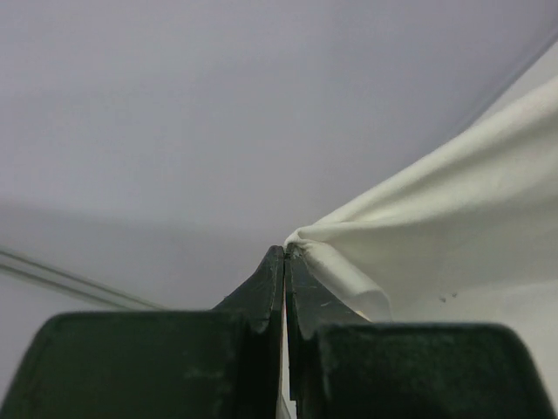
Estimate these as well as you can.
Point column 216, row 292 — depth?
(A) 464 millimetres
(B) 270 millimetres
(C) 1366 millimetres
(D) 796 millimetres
D
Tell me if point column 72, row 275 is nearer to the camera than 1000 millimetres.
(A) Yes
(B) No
A
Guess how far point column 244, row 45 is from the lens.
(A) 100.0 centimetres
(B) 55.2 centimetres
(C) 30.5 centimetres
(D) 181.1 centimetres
B
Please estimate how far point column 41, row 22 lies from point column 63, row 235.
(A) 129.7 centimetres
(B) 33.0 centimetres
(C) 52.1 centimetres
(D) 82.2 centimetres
B
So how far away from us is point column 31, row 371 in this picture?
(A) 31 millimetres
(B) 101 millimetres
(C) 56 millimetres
A
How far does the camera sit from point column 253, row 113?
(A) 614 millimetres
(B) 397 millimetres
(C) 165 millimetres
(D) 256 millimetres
A
